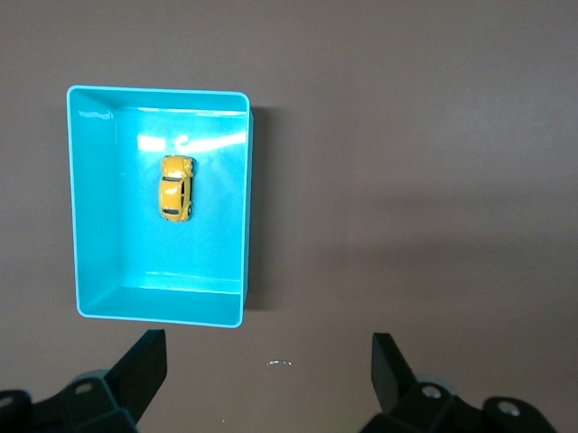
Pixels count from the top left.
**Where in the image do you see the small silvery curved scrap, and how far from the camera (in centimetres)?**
(x=279, y=363), 61 cm

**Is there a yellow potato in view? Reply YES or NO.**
NO

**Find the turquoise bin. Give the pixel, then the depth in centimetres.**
(x=91, y=271), 51 cm

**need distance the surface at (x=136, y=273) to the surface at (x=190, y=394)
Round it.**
~24 cm

